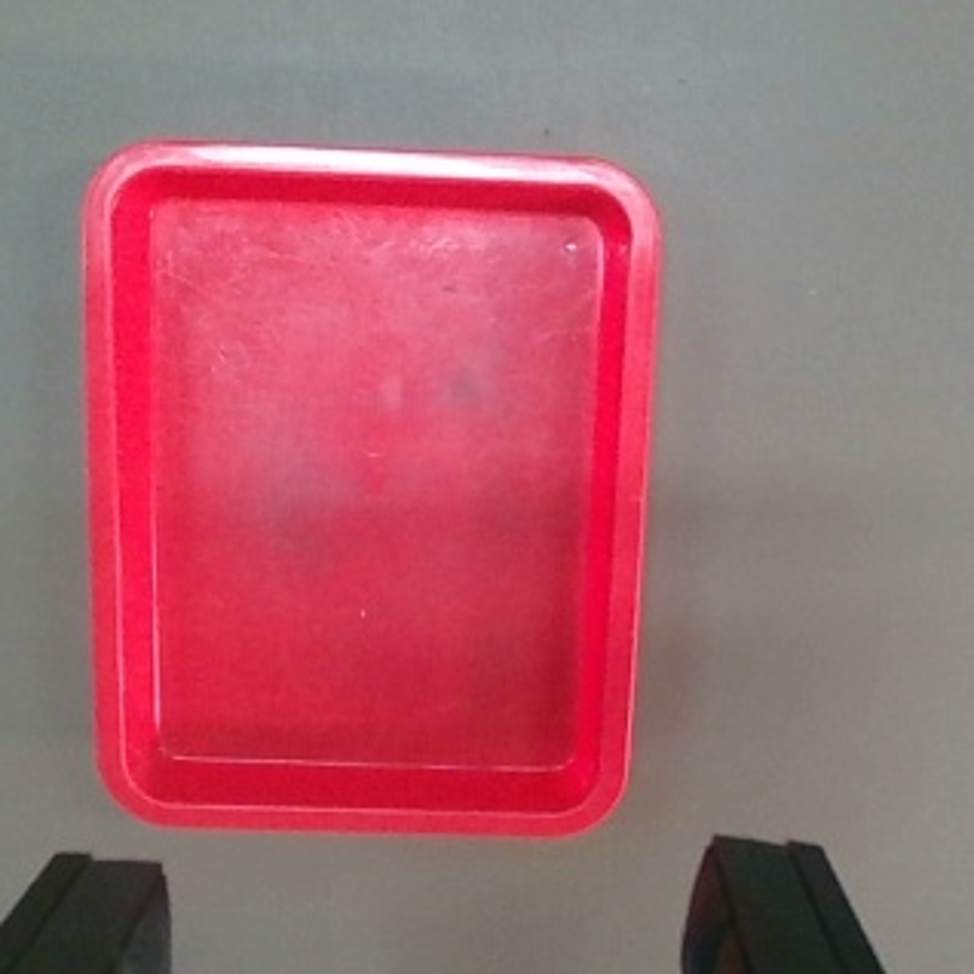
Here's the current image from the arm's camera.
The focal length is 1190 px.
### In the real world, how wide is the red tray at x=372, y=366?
To fit around the red tray at x=372, y=366, the fingers should spread 26.1 centimeters.

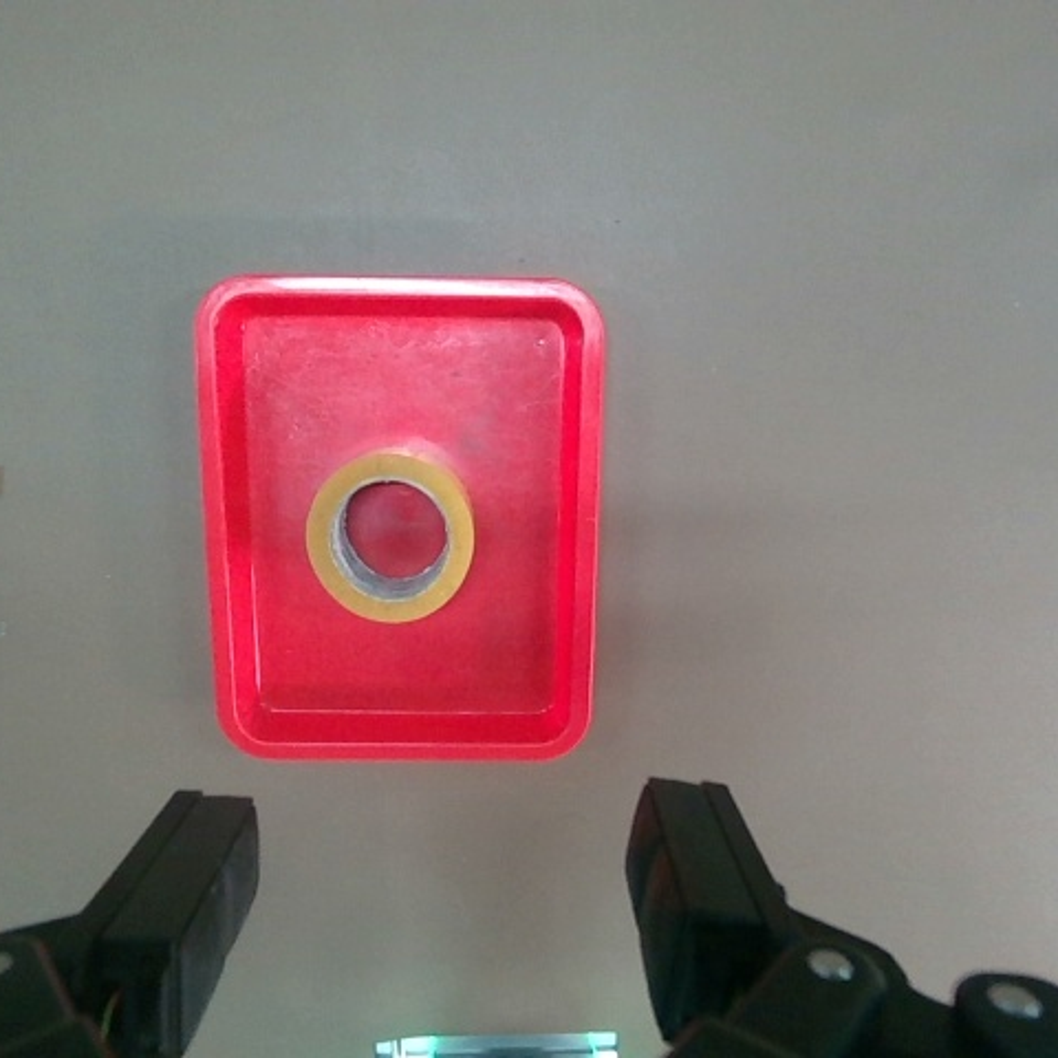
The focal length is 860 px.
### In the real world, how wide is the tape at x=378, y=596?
To fit around the tape at x=378, y=596, the fingers should spread 10.8 centimeters.

